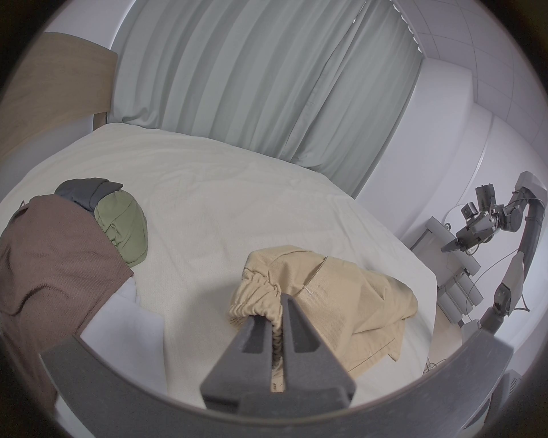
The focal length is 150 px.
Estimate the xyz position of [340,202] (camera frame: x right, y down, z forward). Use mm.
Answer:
(409, -106, 870)

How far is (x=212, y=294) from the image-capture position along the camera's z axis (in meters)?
0.186

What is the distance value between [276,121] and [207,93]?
1.854 feet

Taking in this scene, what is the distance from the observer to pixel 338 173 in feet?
5.323

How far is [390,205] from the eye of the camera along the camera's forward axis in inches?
63.11

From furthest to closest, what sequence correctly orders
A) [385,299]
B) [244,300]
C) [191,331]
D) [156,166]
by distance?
[156,166]
[385,299]
[191,331]
[244,300]

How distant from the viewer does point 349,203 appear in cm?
98.0

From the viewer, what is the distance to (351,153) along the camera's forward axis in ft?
4.883

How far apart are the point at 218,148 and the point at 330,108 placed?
3.440 ft

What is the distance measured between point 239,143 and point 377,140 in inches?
64.73

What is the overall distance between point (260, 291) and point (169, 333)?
0.501 ft

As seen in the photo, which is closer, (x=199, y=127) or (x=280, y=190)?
(x=280, y=190)

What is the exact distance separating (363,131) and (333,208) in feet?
4.336

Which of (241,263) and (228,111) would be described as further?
(228,111)

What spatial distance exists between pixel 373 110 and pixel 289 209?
1702 mm

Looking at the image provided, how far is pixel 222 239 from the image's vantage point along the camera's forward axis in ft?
0.897

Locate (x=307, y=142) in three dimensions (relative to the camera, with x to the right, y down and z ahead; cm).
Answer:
(31.4, -72.2, 128.0)

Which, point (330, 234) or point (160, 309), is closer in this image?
point (160, 309)

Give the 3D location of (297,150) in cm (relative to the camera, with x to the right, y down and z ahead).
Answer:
(22.8, -66.5, 133.3)

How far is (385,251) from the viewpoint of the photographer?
1.772 feet

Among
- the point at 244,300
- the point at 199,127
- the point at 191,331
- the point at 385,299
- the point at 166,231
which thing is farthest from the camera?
the point at 199,127

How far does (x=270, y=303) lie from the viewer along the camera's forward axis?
71mm

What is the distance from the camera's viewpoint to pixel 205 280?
19.9cm
